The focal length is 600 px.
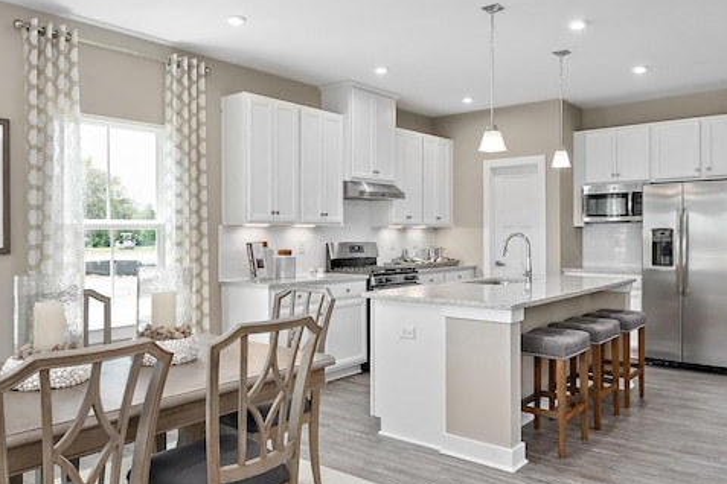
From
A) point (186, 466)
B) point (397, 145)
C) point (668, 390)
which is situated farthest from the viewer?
point (397, 145)

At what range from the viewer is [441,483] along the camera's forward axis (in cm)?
308

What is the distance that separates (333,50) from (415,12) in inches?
40.9

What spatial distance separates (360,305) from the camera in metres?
5.48

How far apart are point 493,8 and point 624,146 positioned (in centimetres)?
318

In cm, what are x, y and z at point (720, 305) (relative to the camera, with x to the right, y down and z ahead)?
(326, 58, 529)

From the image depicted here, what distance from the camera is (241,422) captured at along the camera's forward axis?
1941mm

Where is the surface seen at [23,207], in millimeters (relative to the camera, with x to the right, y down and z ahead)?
(-2140, -214, 3947)

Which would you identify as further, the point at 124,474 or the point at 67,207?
the point at 67,207

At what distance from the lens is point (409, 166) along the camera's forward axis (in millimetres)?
6719

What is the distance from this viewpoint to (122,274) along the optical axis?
450cm

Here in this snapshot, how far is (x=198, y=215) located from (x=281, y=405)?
3.00 m

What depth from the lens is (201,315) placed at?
188 inches

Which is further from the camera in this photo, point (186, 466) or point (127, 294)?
point (127, 294)

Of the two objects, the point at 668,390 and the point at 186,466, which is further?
the point at 668,390

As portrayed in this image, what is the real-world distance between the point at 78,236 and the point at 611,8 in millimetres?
3826

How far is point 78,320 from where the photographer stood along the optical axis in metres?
2.21

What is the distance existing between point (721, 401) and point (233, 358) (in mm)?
3849

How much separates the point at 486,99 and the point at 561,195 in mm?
1329

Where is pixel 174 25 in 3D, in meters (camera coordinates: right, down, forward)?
(-1.30, -1.50, 4.28)

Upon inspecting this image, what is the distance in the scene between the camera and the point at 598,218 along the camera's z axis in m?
6.44

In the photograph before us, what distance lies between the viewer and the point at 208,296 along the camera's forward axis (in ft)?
15.9

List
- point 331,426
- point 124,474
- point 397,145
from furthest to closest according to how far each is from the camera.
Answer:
point 397,145, point 331,426, point 124,474
